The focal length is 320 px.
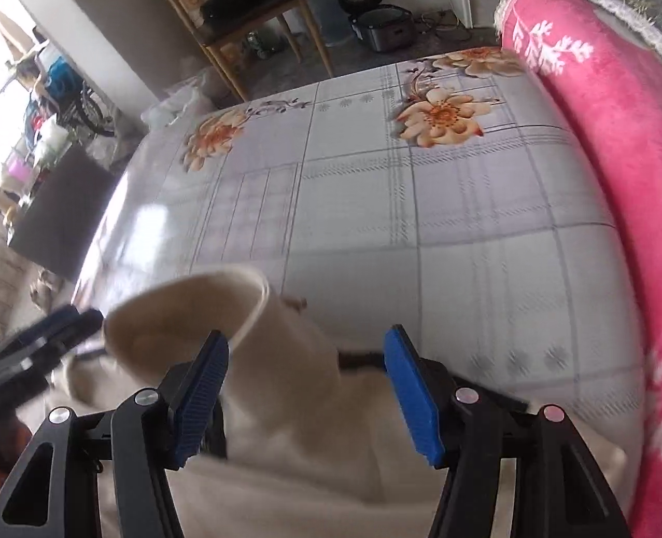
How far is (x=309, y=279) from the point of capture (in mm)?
235

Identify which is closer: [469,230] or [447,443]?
[447,443]

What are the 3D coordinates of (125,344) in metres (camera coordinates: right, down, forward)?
(-0.140, 0.054, 0.182)

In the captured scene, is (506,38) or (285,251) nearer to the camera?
(285,251)

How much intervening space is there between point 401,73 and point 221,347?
0.343m

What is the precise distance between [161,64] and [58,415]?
1.719m

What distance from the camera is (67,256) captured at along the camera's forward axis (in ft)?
3.623

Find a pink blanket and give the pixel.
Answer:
[645, 183]

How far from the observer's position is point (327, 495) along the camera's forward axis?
0.147m

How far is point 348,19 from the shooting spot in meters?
1.099

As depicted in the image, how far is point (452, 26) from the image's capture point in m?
1.113

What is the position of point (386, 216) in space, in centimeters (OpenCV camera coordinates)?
(4.2, -3.9, 23.7)

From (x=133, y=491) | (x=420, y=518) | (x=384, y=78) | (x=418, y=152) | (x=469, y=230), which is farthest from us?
(x=384, y=78)

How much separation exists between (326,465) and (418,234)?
0.542 ft

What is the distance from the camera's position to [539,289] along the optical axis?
170 mm

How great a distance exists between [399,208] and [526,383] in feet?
0.505

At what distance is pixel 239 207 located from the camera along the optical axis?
29.2 centimetres

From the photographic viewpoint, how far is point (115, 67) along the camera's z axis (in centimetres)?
102.5
